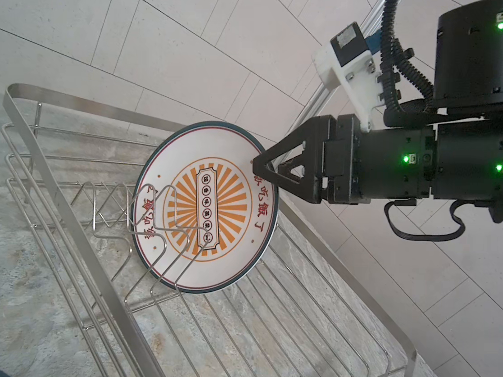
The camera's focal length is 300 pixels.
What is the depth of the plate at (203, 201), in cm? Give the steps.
True size ≈ 17.8 cm
Opposite edges: (199, 292), (211, 121)
Apparent size = sqrt((211 - 199)^2 + (292 - 121)^2) = 171 px
Distance from the camera = focal length * true size / apparent size = 300 * 17.8 / 171 = 31.2 cm
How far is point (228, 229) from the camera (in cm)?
32.9
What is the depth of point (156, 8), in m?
0.493
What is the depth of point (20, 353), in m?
0.227
